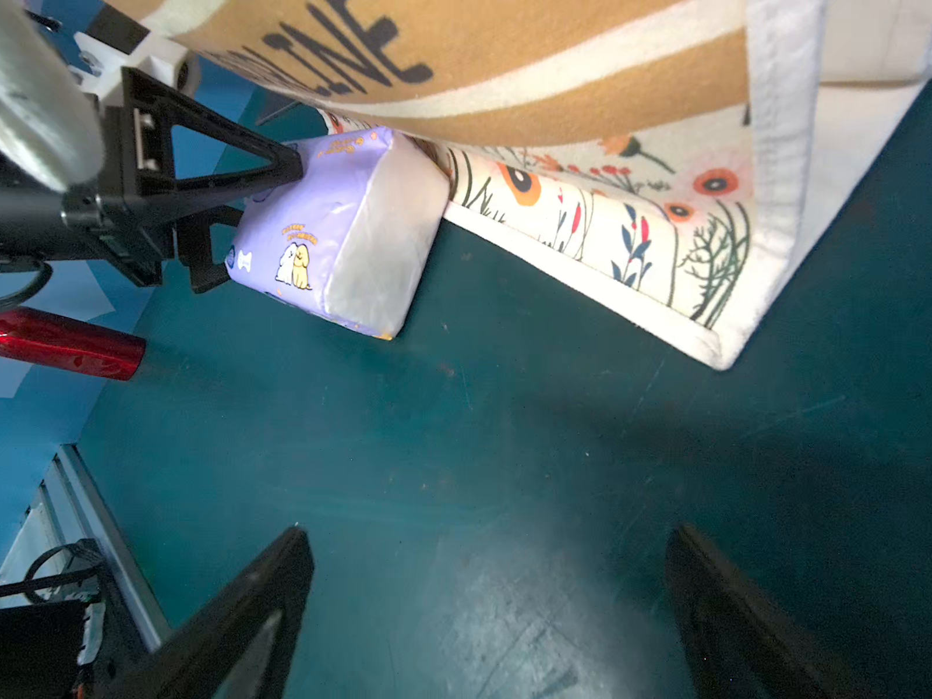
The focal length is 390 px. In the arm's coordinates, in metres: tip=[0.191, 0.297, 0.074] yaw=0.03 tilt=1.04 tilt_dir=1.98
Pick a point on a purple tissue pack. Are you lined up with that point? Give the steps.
Purple tissue pack: at (332, 241)
Where the gripper would land if lowered straight down: (583, 561)
Gap right in the image ≈ -0.093 m
Gap up in the image ≈ 0.132 m
Image right, in the arm's axes = (cos(yaw), sin(yaw)) = (cos(0.03), sin(0.03)) = (1.000, 0.030)
Image up, in the arm's axes = (-sin(yaw), cos(yaw)) = (-0.030, 1.000)
Move = gap right * image right + gap up * image up = -0.093 * (1.000, 0.030) + 0.132 * (-0.030, 1.000) = (-0.097, 0.129) m
Goal = tip + move = (0.191, 0.297) + (-0.097, 0.129) = (0.094, 0.426) m
Distance to move = sqrt((-0.097)^2 + 0.129^2) = 0.161 m
Lined up (within 0.02 m)? 0.161 >= 0.02, so no
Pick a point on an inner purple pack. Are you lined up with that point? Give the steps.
Inner purple pack: at (286, 249)
Where the gripper would land if lowered straight down: (583, 561)
Gap right in the image ≈ -0.128 m
Gap up in the image ≈ 0.139 m
Image right, in the arm's axes = (cos(yaw), sin(yaw)) = (cos(0.03), sin(0.03)) = (1.000, 0.030)
Image up, in the arm's axes = (-sin(yaw), cos(yaw)) = (-0.030, 1.000)
Move = gap right * image right + gap up * image up = -0.128 * (1.000, 0.030) + 0.139 * (-0.030, 1.000) = (-0.132, 0.135) m
Goal = tip + move = (0.191, 0.297) + (-0.132, 0.135) = (0.059, 0.432) m
Distance to move = sqrt((-0.132)^2 + 0.135^2) = 0.189 m
Lined up (within 0.02 m)? 0.189 >= 0.02, so no
